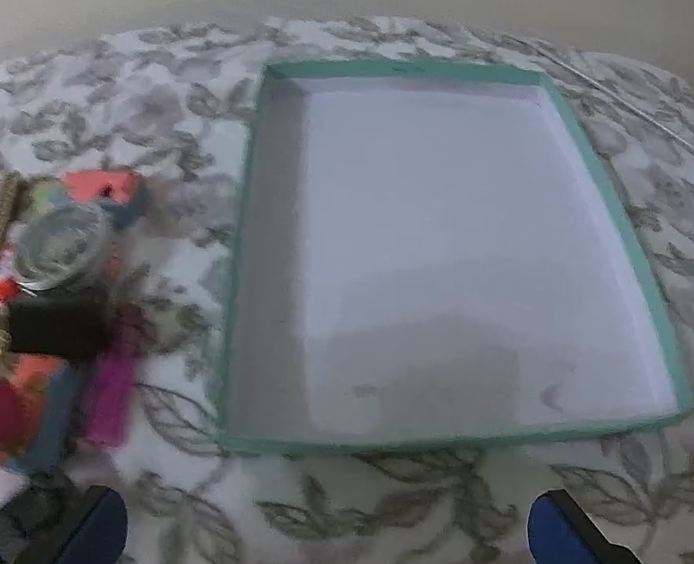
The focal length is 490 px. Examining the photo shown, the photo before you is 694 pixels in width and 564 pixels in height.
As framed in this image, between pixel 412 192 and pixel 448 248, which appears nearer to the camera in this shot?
pixel 448 248

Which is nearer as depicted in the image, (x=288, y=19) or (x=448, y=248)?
(x=448, y=248)

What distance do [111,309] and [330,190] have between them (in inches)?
6.04

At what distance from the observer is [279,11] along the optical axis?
0.49 meters

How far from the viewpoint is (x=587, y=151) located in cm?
30.8

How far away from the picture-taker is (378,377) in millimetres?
234

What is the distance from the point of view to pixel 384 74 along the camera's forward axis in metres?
0.37

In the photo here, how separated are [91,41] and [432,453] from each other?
23.25 inches

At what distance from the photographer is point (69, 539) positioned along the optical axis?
73 millimetres

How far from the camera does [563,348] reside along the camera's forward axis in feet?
0.80

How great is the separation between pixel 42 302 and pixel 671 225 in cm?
41.0

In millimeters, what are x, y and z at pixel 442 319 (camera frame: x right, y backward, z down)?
(51, -254, 19)

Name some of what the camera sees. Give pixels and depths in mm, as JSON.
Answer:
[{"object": "shallow teal-rimmed box", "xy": [643, 259], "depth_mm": 248}]

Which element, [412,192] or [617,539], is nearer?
[617,539]

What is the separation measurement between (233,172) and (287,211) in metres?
0.06

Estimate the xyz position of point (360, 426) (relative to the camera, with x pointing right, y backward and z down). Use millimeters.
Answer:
(6, -220, 67)

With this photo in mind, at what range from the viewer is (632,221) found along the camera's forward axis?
30.6 cm

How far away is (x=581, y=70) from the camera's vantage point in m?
0.43
